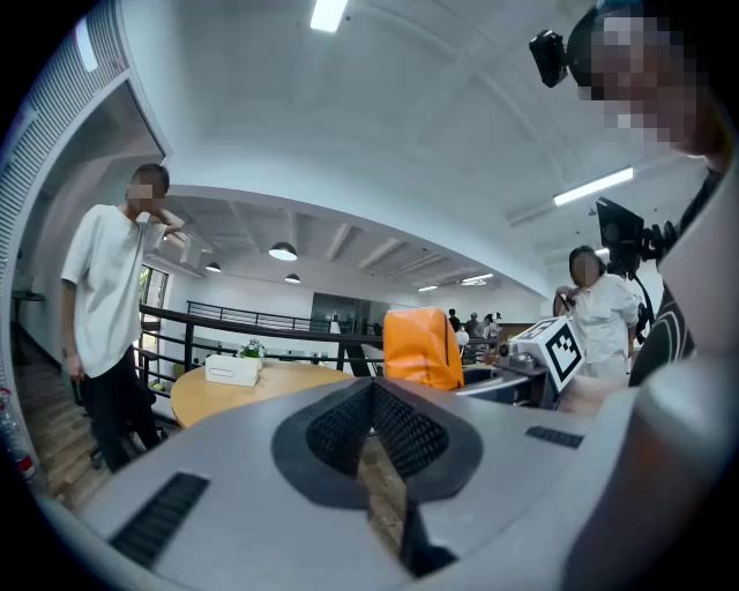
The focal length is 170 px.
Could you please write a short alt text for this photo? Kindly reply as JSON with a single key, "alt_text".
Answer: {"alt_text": "Fisheye view past a gripper in a bright indoor space, with an orange item, a round wooden table and several people nearby."}
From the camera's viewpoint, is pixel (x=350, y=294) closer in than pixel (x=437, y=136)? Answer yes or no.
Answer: no
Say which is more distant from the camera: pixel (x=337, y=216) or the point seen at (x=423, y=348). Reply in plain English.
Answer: It's pixel (x=337, y=216).
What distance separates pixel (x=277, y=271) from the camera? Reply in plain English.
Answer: About 17.0 ft.
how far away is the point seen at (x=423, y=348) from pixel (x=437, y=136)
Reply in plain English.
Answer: I get 7.8 ft.
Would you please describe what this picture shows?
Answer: This wide-angle view from a gripper shows an orange item beyond its dark jaws, a wooden table with a white box on it, and people standing around a bright indoor space with black railings.
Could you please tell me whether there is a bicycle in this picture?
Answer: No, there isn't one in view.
